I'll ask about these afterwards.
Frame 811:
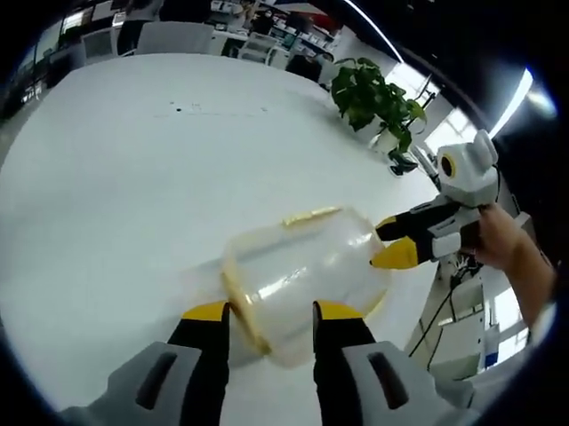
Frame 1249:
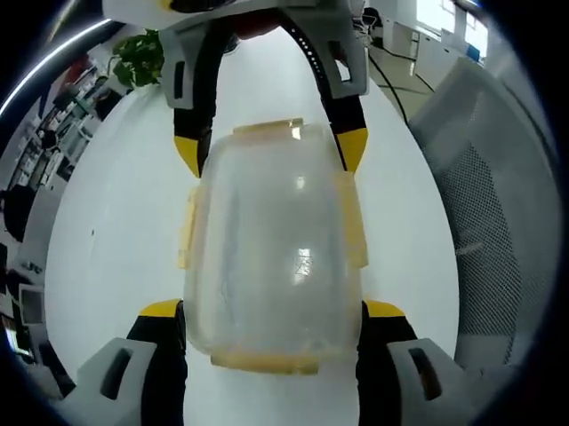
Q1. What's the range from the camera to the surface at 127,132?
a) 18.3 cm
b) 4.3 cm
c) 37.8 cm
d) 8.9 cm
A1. c

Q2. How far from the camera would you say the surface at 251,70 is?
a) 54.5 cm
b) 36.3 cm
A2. b

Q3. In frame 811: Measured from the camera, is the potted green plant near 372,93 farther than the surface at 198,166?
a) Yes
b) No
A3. a

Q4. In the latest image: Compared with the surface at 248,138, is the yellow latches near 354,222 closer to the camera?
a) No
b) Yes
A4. b

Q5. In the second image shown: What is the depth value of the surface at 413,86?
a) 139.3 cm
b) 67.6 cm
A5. a

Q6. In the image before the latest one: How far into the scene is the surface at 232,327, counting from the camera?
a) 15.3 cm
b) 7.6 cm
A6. a

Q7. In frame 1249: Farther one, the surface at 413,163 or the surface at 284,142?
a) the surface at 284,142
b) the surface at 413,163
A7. b

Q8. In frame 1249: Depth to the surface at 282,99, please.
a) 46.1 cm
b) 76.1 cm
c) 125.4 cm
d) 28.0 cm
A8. d

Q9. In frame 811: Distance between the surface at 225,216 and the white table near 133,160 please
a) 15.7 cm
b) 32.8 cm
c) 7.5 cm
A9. a

